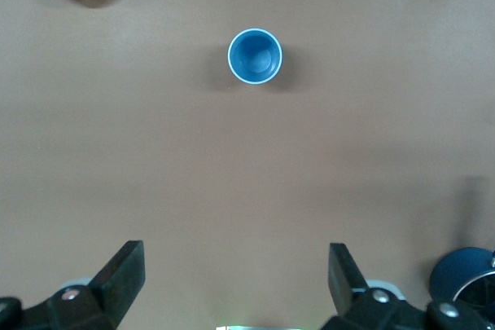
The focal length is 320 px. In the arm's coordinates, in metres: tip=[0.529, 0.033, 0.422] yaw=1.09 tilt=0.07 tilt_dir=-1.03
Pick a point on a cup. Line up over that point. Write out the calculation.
Cup: pixel (255, 55)
Spot straight below the gripper: (260, 127)
Error right in the image ≈ -0.008 m
Error up in the image ≈ 0.130 m
Image right, in the arm's axes = (cos(yaw), sin(yaw)) = (cos(1.09), sin(1.09)) = (0.462, 0.887)
Image up, in the arm's axes = (-sin(yaw), cos(yaw)) = (-0.887, 0.462)
Move = error right * image right + error up * image up = -0.008 * (0.462, 0.887) + 0.130 * (-0.887, 0.462) = (-0.119, 0.053) m
New position = tip + move = (0.529, 0.033) + (-0.119, 0.053) = (0.410, 0.086) m
Distance to move = sqrt((-0.119)^2 + 0.053^2) = 0.130 m
Lined up already (within 0.02 m)? 0.130 >= 0.02, so no
